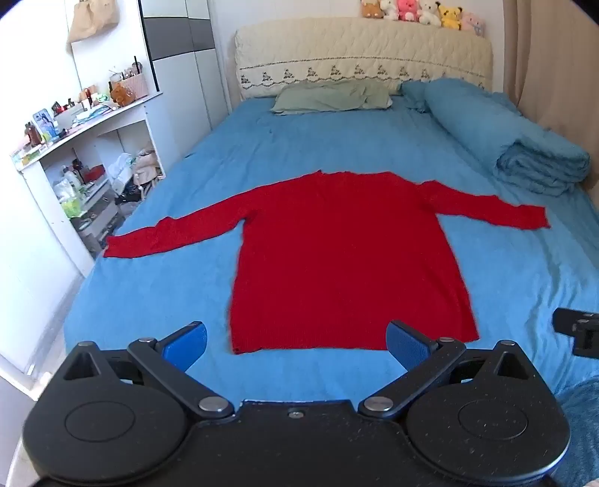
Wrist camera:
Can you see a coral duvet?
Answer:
No.
At which pixel can you see the green pillow, and how far away, in inches?
Answer:
[330, 97], 52 inches
Locate the red long-sleeved sweater with one point.
Answer:
[344, 259]
Check which of the blue bed sheet at [150, 300] and the spot at [440, 146] is farther from the camera. Use a full sentence.
Answer:
In this photo, of the blue bed sheet at [150, 300] and the spot at [440, 146], the more distant one is the spot at [440, 146].
